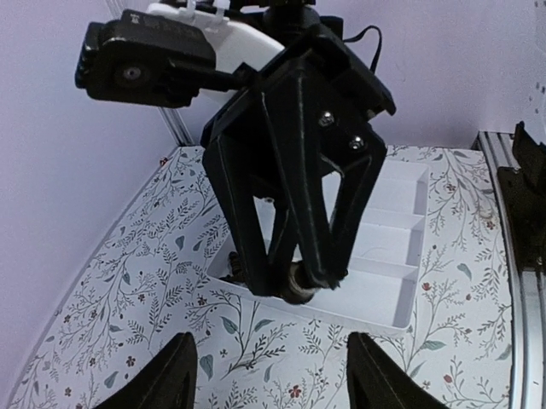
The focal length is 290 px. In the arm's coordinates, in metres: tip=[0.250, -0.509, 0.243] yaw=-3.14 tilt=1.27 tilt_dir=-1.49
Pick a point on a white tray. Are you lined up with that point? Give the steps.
White tray: pixel (372, 302)
Going straight down, the gripper lands at: (326, 406)
Error right in the image: about 0.066 m
Error up in the image: about 0.116 m
Image right, in the arm's axes = (cos(yaw), sin(yaw)) = (cos(-3.14), sin(-3.14)) = (-1.000, -0.002)
Image up, in the arm's axes = (-sin(yaw), cos(yaw)) = (0.002, -1.000)
Move = error right * image right + error up * image up = 0.066 * (-1.000, -0.002) + 0.116 * (0.002, -1.000) = (-0.066, -0.116) m
Goal = tip + move = (0.250, -0.509) + (-0.066, -0.116) = (0.184, -0.625) m
Distance to move = sqrt((-0.066)^2 + (-0.116)^2) = 0.133 m
Lined up (within 0.02 m)? 0.133 >= 0.02, so no
